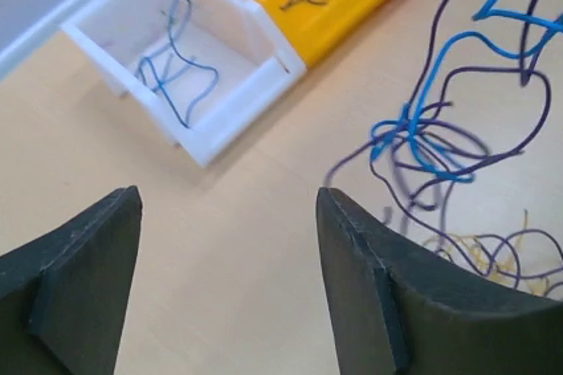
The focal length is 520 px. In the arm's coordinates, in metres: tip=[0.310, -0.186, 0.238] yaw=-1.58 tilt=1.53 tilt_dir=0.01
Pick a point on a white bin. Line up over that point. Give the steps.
White bin: at (231, 36)
Where the gripper would land: (330, 371)
Offset right in the image ~ -0.060 m
Offset up in the image ~ 0.281 m
Image right, in the arm's axes = (cos(yaw), sin(yaw)) = (cos(-1.58), sin(-1.58)) = (-0.009, -1.000)
Image up, in the arm's axes = (-sin(yaw), cos(yaw)) = (1.000, -0.009)
Move = offset right * image right + offset up * image up = -0.060 * (-0.009, -1.000) + 0.281 * (1.000, -0.009) = (0.282, 0.057) m
Target = tip + move = (0.310, -0.186) + (0.282, 0.057) = (0.592, -0.129) m
Length of the move = sqrt(0.282**2 + 0.057**2) = 0.288 m
Lined up already (within 0.02 m)? 0.288 >= 0.02, so no
